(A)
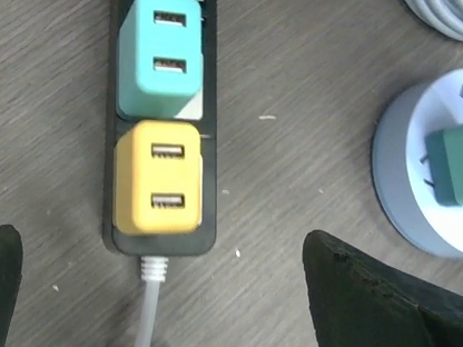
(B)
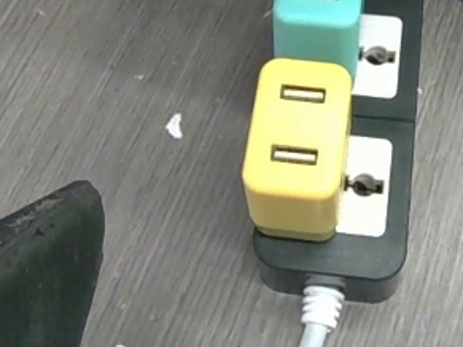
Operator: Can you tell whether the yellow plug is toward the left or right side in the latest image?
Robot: Right.
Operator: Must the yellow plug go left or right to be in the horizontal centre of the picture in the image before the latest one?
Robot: Right.
